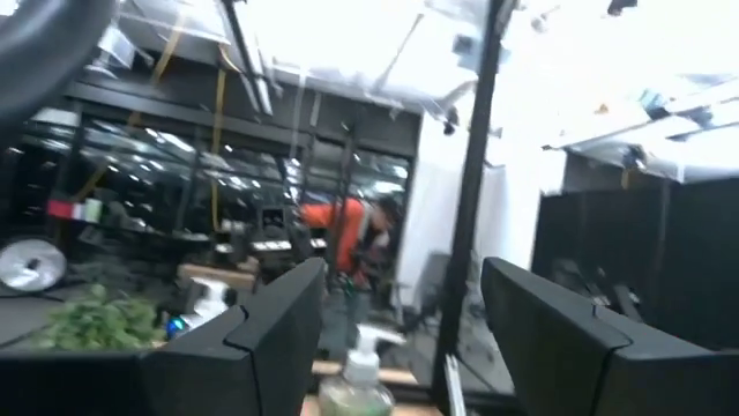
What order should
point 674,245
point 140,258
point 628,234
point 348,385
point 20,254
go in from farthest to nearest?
1. point 140,258
2. point 20,254
3. point 628,234
4. point 674,245
5. point 348,385

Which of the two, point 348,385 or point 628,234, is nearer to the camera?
point 348,385

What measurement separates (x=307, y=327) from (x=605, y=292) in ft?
8.950

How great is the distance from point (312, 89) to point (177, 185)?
1.939 m

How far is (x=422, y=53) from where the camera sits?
11.429ft

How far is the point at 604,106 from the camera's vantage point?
2788 mm

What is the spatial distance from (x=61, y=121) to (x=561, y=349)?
5.499 meters

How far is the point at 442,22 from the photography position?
3.018 m

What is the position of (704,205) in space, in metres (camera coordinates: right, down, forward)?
(1.701, -0.032, 1.887)

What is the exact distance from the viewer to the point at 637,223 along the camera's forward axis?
221.2 cm

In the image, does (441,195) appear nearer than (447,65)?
No

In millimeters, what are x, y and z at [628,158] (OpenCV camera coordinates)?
(2716, -555, 3915)

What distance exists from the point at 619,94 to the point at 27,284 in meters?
4.945

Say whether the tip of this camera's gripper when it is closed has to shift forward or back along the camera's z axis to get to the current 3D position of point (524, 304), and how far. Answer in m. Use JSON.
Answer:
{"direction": "back", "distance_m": 0.027}

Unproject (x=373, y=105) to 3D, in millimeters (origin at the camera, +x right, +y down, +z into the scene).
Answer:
(19, -1308, 4631)

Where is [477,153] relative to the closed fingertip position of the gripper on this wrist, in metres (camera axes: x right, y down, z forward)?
(0.215, -0.144, 0.689)

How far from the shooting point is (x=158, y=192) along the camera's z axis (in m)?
4.208

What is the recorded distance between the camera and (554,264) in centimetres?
280.2

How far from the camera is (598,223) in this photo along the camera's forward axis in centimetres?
247.6

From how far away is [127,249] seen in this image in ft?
12.926

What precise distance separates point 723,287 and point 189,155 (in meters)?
4.645

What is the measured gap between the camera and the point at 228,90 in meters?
4.404

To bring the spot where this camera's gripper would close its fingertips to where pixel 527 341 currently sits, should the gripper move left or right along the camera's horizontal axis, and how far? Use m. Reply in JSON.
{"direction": "right", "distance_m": 0.024}

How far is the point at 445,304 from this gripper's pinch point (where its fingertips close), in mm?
700

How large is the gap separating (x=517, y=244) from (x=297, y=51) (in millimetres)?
2884

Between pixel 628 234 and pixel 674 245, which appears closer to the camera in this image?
pixel 674 245

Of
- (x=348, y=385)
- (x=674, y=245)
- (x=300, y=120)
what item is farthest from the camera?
(x=300, y=120)
